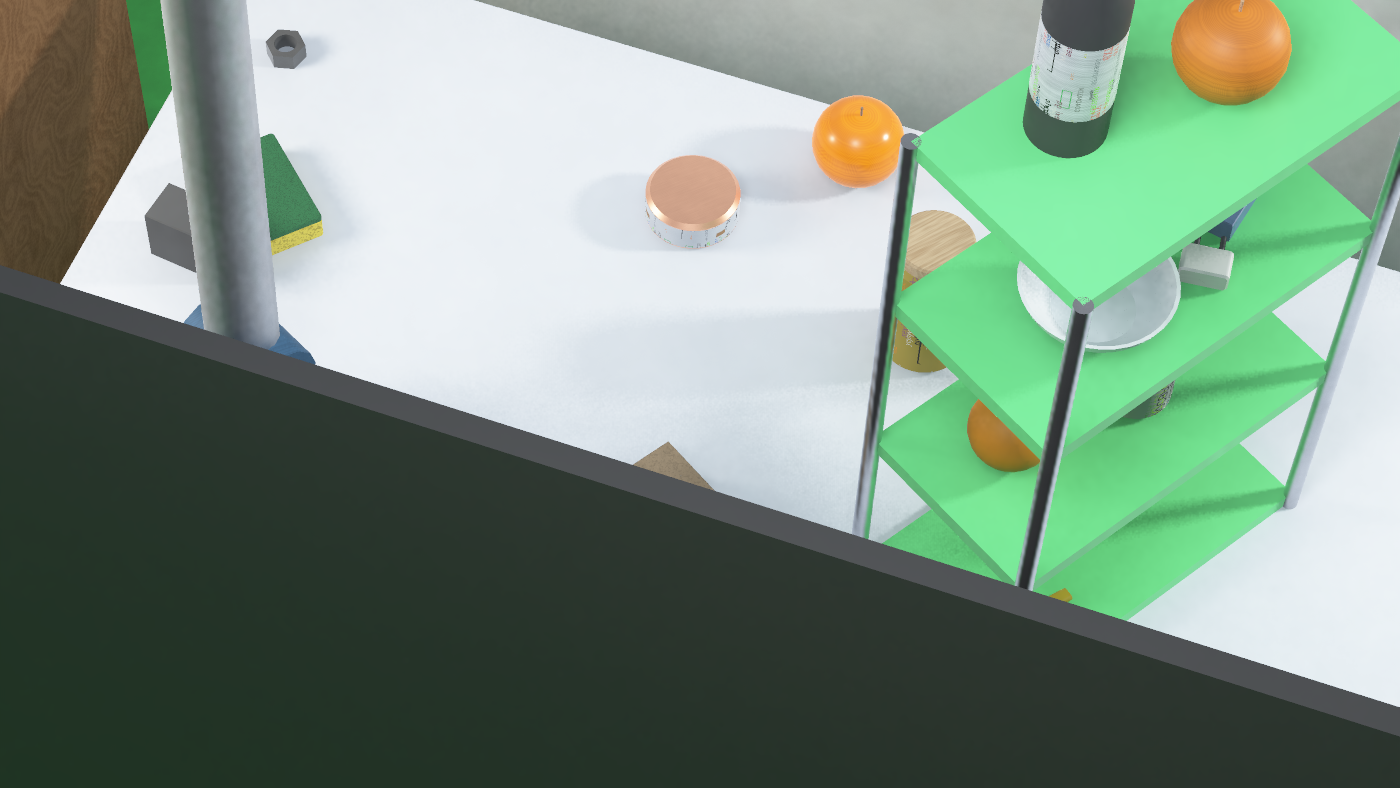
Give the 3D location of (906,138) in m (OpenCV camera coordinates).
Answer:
(0.143, -0.177, 2.304)

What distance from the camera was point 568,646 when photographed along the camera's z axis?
231.1cm

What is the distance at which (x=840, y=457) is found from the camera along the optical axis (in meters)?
2.845

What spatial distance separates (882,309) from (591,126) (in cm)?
64.9

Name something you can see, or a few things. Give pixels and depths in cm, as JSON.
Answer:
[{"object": "nut", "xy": [286, 41], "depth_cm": 307.6}]

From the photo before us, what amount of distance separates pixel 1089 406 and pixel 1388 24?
0.812 meters

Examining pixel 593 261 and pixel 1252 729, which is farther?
pixel 593 261

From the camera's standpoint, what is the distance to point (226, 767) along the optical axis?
267.7cm

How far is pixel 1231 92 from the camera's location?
2286 millimetres

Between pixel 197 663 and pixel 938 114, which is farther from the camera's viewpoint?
pixel 938 114

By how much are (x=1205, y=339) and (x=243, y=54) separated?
73.5cm

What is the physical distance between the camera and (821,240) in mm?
2974

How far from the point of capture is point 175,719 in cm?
263.6

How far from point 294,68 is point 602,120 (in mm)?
291

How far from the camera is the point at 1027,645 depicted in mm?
2099

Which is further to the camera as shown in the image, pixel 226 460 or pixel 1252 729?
pixel 226 460

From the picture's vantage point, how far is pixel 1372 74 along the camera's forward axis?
2348mm

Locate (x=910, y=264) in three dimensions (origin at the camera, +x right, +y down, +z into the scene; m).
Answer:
(0.176, -0.108, 2.779)
